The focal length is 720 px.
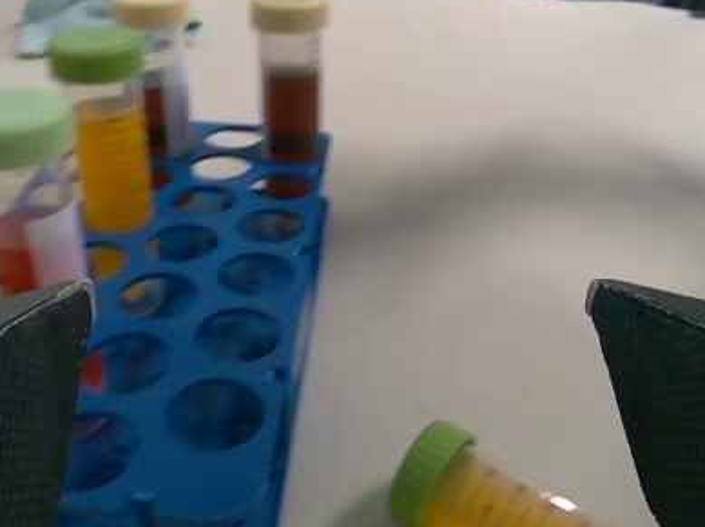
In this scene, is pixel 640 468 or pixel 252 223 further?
pixel 252 223

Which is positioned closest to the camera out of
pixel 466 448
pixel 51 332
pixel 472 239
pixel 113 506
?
pixel 51 332

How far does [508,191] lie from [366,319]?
145 mm

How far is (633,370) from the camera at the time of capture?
0.093 meters

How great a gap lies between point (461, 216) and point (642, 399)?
0.968 ft

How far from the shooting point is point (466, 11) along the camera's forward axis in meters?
0.771

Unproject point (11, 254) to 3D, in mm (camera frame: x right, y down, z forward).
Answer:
(-98, -2, 196)

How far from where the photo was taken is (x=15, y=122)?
0.584ft

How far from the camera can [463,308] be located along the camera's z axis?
12.46 inches

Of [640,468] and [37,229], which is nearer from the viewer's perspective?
[640,468]

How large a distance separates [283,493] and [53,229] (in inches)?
4.28

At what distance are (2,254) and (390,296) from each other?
172mm

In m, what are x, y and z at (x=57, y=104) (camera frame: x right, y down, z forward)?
(-0.083, -0.045, 0.192)

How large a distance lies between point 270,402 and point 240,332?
0.040 meters

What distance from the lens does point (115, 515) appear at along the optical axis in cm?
16.9

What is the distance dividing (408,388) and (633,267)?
14.3cm

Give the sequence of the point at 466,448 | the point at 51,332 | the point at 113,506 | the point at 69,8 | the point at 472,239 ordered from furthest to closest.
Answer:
the point at 69,8, the point at 472,239, the point at 466,448, the point at 113,506, the point at 51,332

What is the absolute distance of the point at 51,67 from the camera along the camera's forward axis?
238 mm

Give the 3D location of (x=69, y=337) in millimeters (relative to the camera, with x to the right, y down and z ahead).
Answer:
(-36, 9, 87)

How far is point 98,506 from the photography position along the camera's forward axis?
0.169m

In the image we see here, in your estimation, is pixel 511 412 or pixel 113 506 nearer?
pixel 113 506

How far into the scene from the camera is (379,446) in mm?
248

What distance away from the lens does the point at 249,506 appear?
17.4 cm
